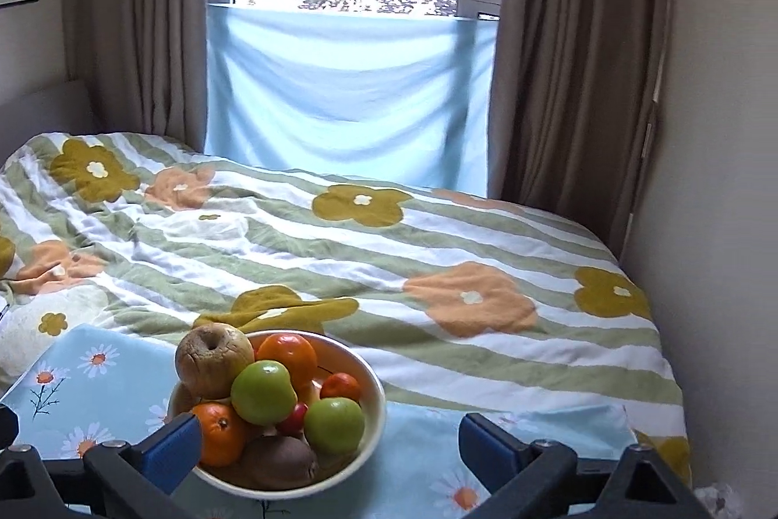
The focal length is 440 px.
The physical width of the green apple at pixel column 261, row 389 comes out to 5 cm.
